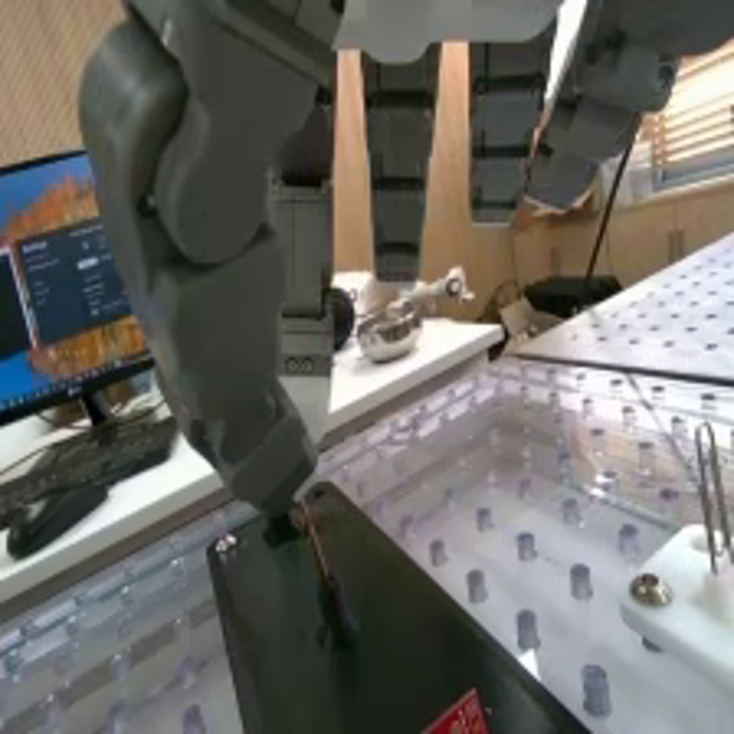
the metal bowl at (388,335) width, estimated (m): 0.109
